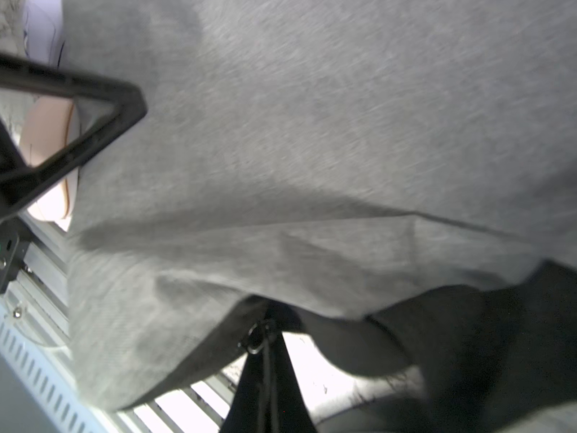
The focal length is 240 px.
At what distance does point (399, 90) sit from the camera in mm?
124

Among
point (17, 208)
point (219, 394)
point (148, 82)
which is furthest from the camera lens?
point (219, 394)

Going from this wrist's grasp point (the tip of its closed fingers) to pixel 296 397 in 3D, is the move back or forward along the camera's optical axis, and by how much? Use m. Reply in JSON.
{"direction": "back", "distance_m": 0.031}

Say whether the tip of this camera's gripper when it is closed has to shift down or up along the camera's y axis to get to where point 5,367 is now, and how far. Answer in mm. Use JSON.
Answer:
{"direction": "down", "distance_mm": 95}

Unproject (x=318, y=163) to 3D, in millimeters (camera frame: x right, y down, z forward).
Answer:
(15, -26, 126)

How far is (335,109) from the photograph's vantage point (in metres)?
0.127

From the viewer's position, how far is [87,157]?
0.384ft

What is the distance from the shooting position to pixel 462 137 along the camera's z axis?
0.400 ft

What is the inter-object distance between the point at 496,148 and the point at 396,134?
0.146ft

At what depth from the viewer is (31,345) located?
0.724 ft

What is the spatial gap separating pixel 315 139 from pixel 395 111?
0.041m

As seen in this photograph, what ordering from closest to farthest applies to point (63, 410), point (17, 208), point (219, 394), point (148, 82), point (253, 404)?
1. point (253, 404)
2. point (17, 208)
3. point (148, 82)
4. point (219, 394)
5. point (63, 410)

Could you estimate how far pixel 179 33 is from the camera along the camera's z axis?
5.41 inches

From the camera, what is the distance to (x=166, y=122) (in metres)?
0.135

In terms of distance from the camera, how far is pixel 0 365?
0.230 metres

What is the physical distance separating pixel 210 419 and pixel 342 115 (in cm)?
21.0

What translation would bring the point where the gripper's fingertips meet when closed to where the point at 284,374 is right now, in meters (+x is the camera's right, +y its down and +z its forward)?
(0.005, -0.006, -0.023)

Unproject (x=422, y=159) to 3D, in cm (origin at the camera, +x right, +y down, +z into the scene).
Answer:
(6.5, -2.6, 12.3)

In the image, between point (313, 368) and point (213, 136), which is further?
point (313, 368)

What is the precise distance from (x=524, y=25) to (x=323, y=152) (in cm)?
10.5

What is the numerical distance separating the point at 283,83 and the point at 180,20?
0.075 m

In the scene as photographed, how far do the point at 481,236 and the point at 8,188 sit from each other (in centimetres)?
21.4

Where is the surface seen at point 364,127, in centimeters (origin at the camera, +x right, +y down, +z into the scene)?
(3.8, -4.2, 12.5)

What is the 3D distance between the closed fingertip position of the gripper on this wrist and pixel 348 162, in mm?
89

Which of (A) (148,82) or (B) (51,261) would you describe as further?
(B) (51,261)

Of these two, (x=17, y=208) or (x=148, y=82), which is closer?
(x=17, y=208)

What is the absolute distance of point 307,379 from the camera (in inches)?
6.28
